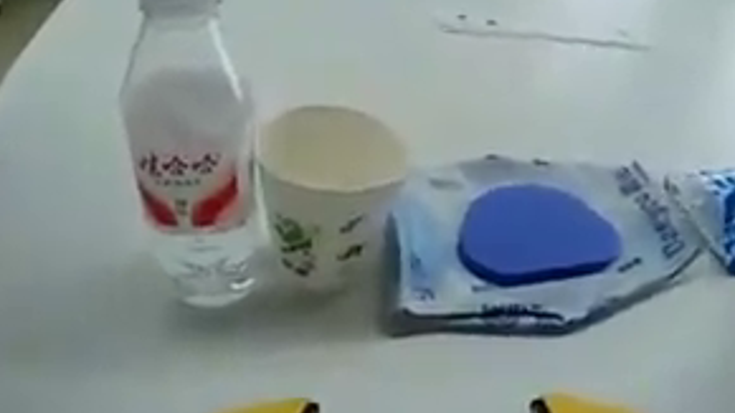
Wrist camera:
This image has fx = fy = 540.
Which direction, left or right as seen in the image, should the paper cup at 330,191 be nudged to get it farther from the blue disc at 533,244? left
Which one, the paper cup at 330,191 or the blue disc at 533,244, is not the leftmost of the two? the blue disc
